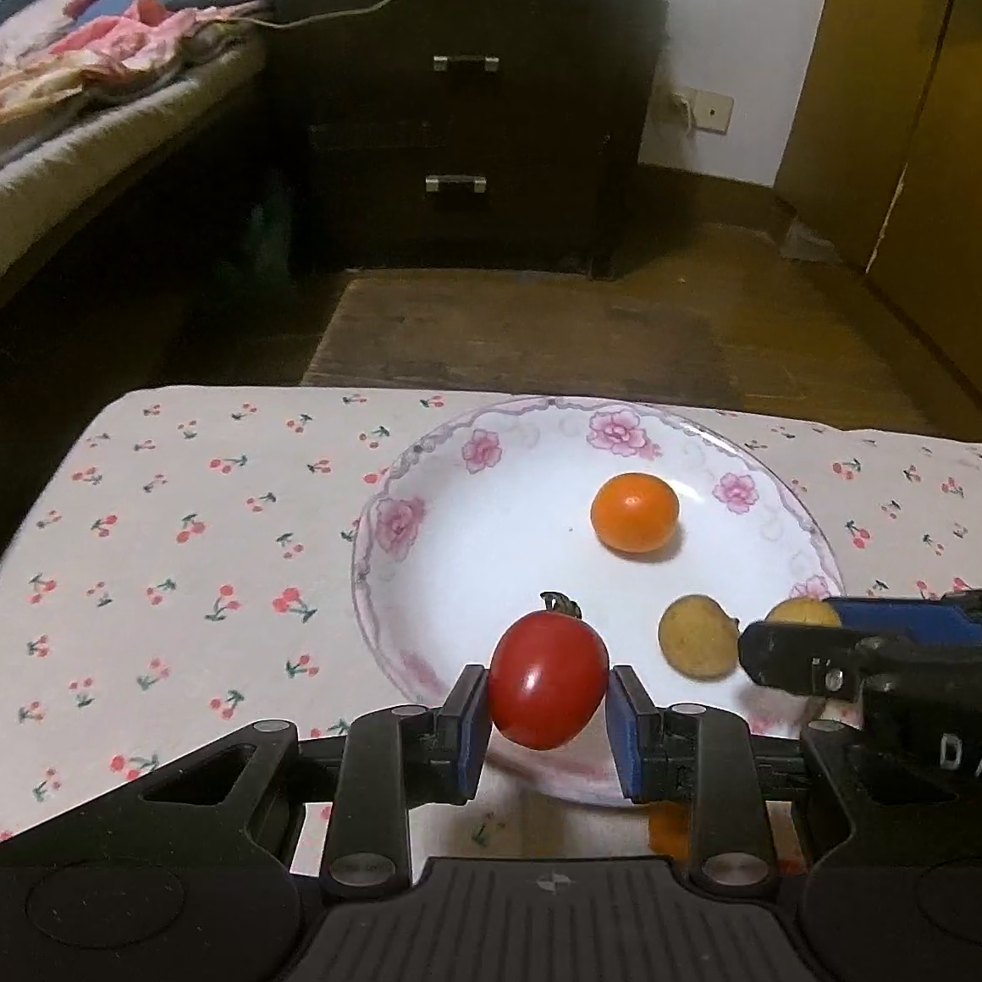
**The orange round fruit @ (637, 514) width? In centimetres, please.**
3.6 cm.

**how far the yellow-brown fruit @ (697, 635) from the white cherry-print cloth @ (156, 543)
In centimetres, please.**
22.7 cm.

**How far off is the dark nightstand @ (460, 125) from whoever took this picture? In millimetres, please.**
777 mm.

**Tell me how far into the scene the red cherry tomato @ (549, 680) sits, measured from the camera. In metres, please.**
0.139 m.

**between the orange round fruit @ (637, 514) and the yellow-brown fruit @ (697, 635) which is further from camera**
The orange round fruit.

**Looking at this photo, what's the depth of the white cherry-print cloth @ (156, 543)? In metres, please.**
0.238 m.

